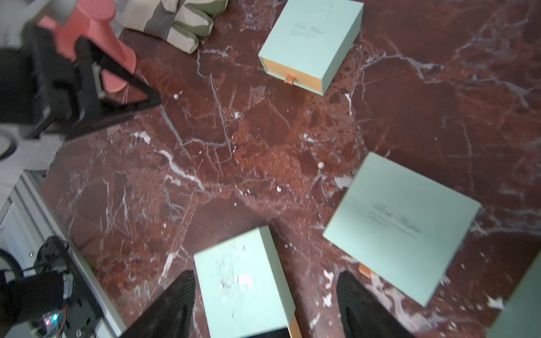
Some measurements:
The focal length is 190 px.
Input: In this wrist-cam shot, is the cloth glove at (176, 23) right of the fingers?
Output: No
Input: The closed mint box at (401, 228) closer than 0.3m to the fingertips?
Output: Yes
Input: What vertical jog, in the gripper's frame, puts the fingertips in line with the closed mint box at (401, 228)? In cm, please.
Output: 3.0 down
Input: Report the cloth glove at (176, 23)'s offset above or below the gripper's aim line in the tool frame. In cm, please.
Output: 15.6 up
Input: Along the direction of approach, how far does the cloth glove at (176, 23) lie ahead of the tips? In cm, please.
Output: 36.2
